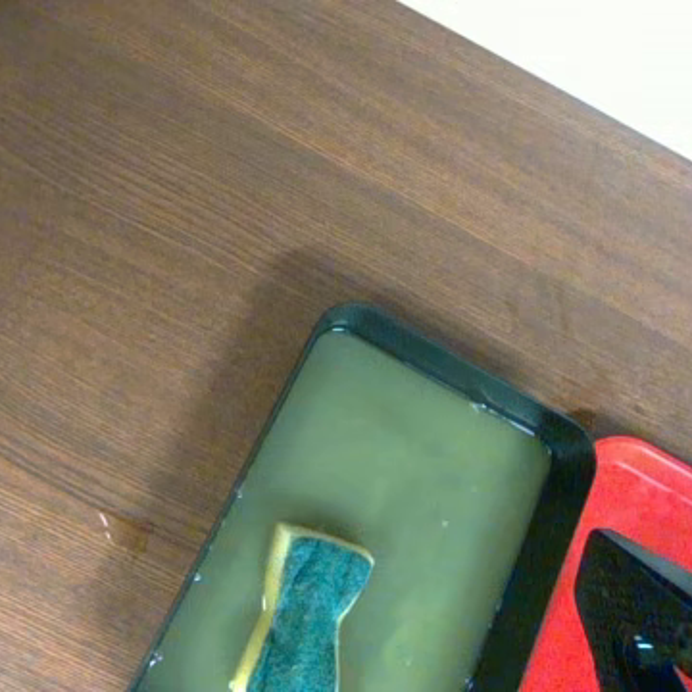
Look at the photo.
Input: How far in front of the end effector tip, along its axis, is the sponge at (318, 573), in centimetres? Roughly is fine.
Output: 18 centimetres from the fingertips.
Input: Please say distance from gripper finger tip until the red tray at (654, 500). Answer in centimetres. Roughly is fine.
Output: It measures 41 centimetres.
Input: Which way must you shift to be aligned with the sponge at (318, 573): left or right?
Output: right
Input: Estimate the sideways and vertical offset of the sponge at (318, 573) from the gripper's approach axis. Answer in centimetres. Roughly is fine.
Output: Move 2 centimetres to the right and 19 centimetres down.
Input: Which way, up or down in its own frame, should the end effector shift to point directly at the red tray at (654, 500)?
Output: Go down.
